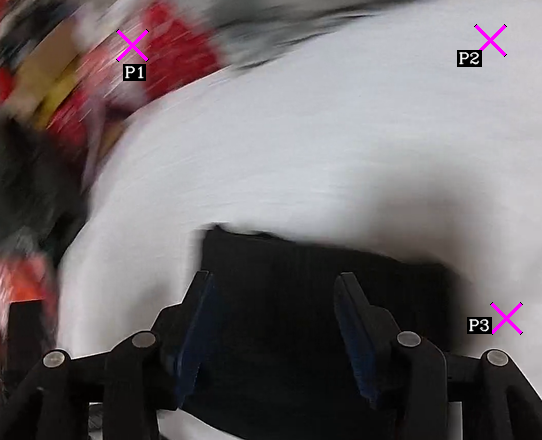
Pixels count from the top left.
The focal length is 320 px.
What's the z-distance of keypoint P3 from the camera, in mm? 135
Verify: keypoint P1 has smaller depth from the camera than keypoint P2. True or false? False.
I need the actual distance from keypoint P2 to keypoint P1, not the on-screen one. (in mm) 707
